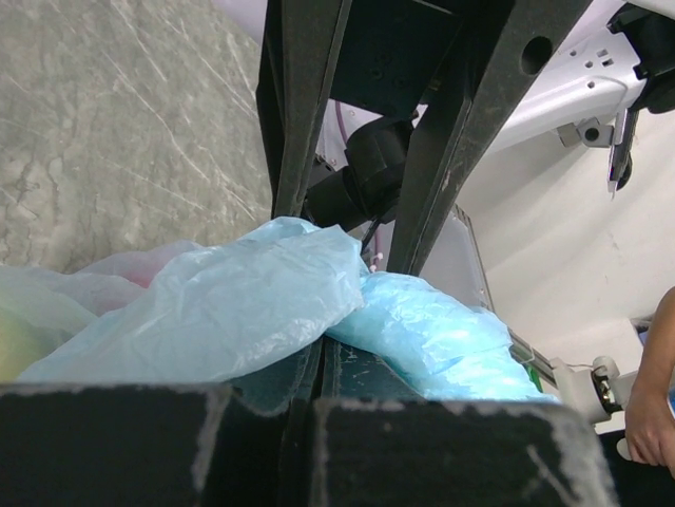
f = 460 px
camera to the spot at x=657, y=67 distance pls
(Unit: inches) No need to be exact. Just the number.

14

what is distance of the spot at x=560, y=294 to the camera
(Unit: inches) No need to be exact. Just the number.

71

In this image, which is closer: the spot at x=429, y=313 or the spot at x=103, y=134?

spot at x=429, y=313

